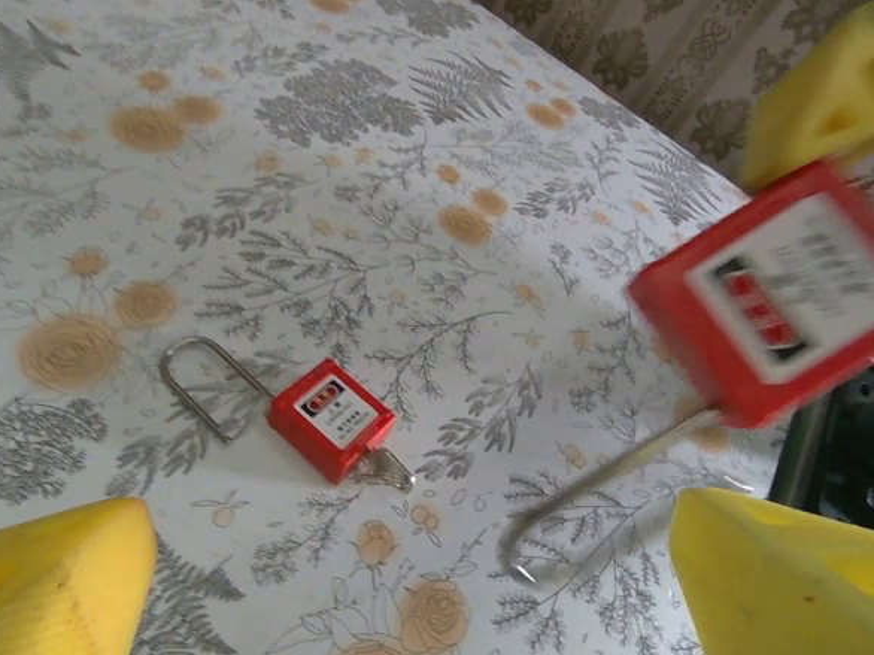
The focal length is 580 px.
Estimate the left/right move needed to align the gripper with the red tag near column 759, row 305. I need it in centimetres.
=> right 6.8
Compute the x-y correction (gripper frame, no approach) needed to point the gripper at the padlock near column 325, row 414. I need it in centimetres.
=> left 3.7 / down 8.5
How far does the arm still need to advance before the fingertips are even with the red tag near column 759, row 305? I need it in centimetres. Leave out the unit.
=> 3.3
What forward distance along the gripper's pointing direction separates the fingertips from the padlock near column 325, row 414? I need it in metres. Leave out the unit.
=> 0.146
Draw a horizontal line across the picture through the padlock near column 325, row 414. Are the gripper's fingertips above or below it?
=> below
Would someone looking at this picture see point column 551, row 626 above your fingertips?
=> no
